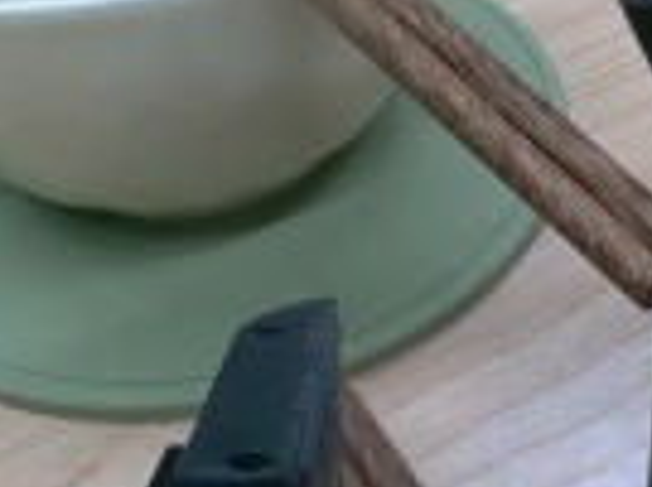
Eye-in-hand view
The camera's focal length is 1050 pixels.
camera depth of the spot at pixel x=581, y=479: 18.2 centimeters
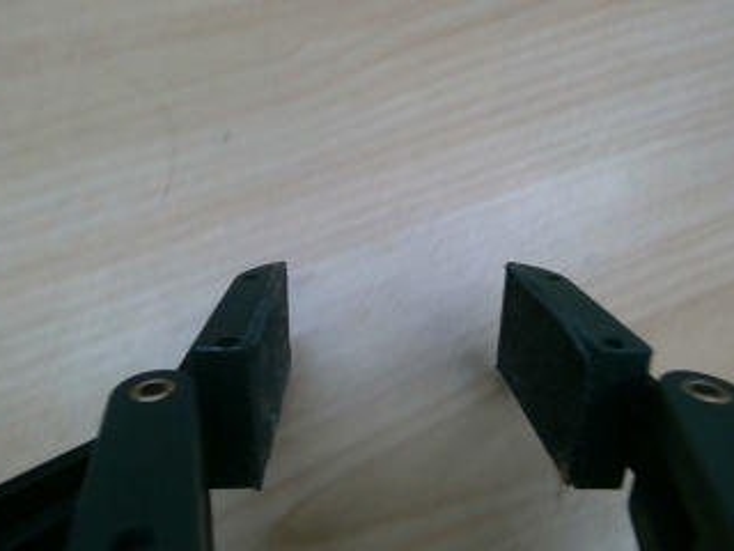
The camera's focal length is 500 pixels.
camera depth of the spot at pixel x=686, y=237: 18.2 centimeters
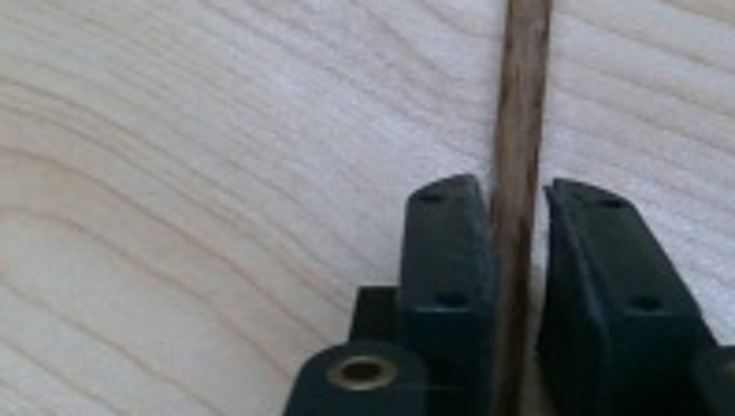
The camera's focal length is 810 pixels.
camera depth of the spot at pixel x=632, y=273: 7.8 centimeters
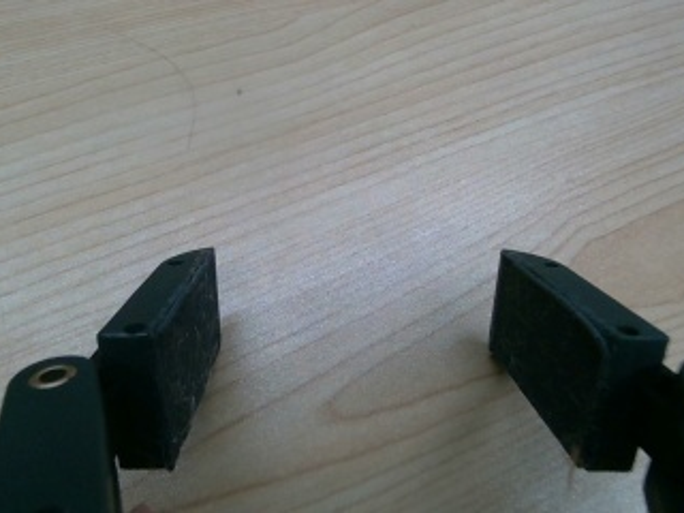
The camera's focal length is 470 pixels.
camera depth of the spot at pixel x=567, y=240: 16.3 centimeters
